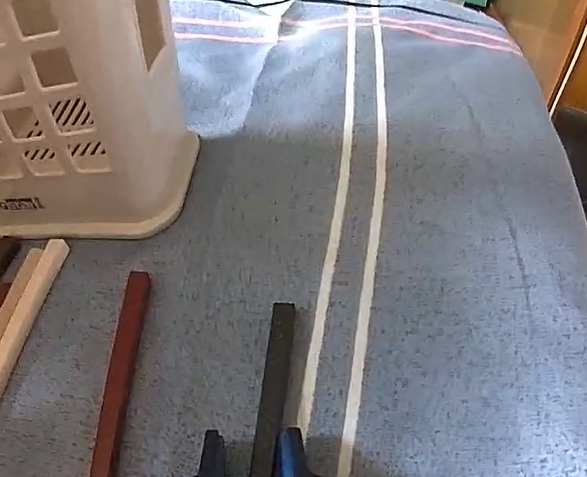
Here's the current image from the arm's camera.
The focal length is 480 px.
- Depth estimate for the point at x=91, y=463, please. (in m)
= 0.113
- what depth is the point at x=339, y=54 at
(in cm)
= 22.7
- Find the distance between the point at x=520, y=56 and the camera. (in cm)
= 23.9
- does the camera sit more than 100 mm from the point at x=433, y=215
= yes
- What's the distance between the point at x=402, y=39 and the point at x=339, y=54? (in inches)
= 1.5
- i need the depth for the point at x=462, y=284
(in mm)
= 147
